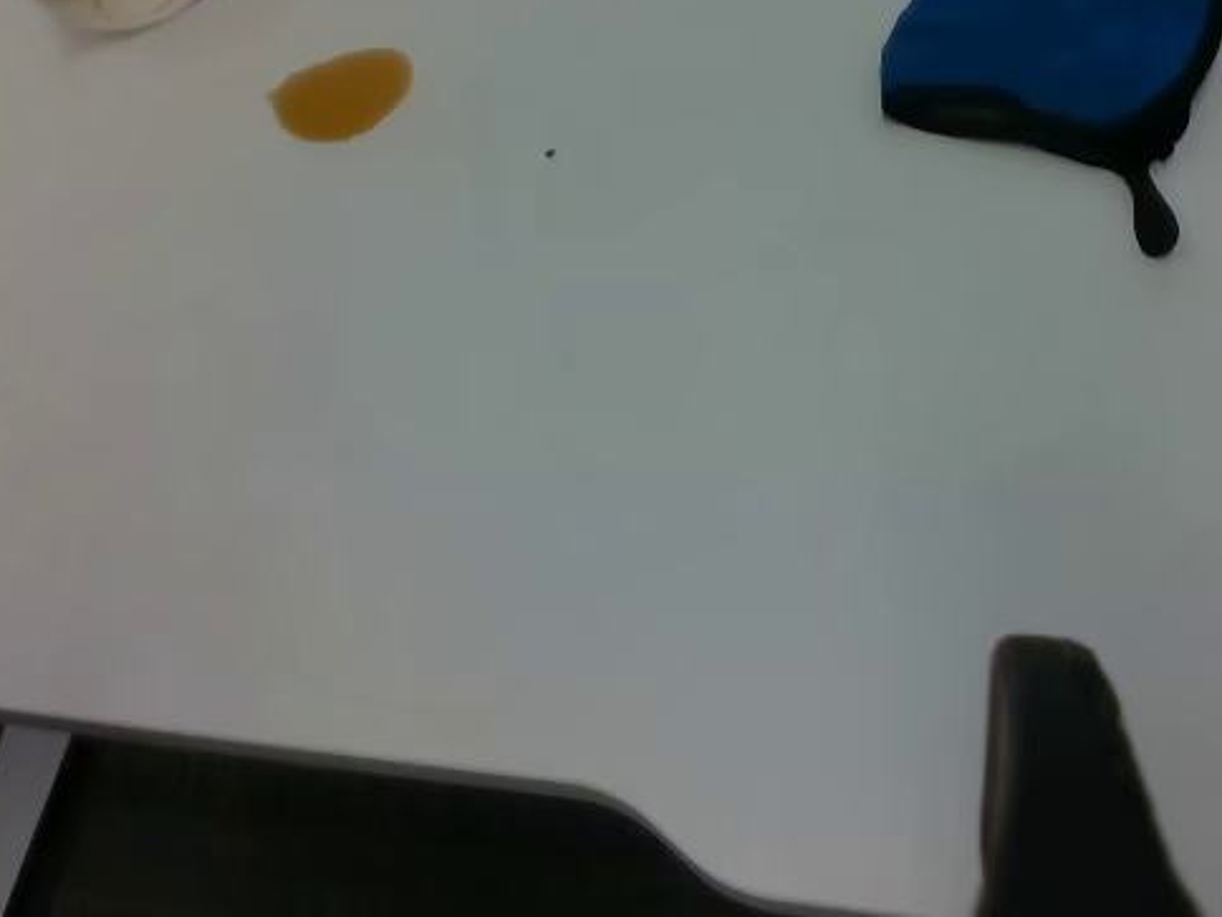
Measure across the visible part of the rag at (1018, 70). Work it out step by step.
Physical span ≈ 11.8 cm
Opposite edges: (886, 40), (1189, 110)
Apparent span = √((1189 − 886)² + (110 − 40)²) = 311 px
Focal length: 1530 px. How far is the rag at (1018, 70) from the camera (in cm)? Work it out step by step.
Distance = focal length × physical span ÷ apparent span = 1530 × 11.8 ÷ 311 = 58.1 cm
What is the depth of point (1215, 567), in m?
0.49
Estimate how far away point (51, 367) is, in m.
0.57
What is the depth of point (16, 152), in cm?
62.6
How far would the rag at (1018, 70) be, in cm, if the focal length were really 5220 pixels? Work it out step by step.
Distance = focal length × physical span ÷ apparent span = 5220 × 11.8 ÷ 311 = 198.1 cm
